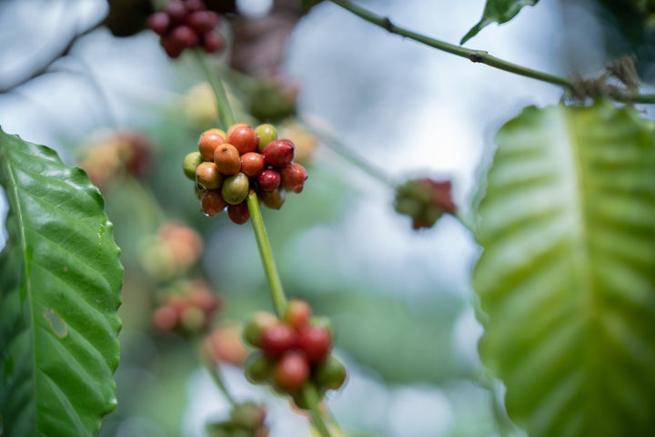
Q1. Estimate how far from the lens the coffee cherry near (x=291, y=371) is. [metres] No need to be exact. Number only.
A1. 0.34

